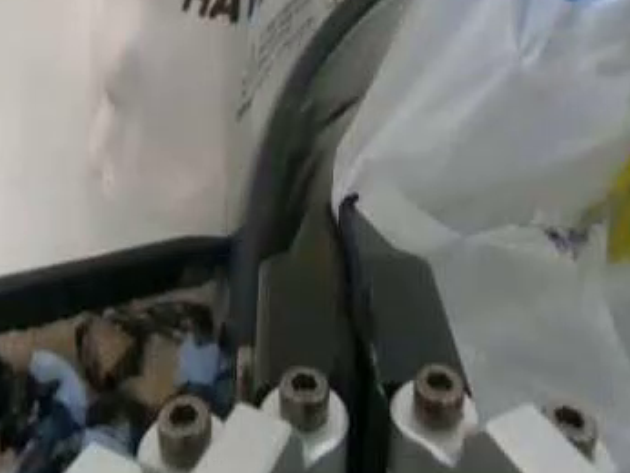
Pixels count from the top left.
Who's closer to the camera, the surface at (208,139) or the surface at (8,326)? Answer: The surface at (208,139)
Looking at this photo, what's the depth of the surface at (26,201) in m? Answer: Roughly 0.419 m
How far is the surface at (6,337) from where the picture was taken in m? Answer: Roughly 0.471 m
When you look at this photo, can you tell me which of the two, the surface at (13,275) or the surface at (197,284), is positioned farther away from the camera that took it? Answer: The surface at (197,284)
The surface at (93,99) is how far from the camera in m? Answer: Roughly 0.396 m
distance from the surface at (13,275) to the surface at (26,201) in m? Answer: Roughly 0.062 m
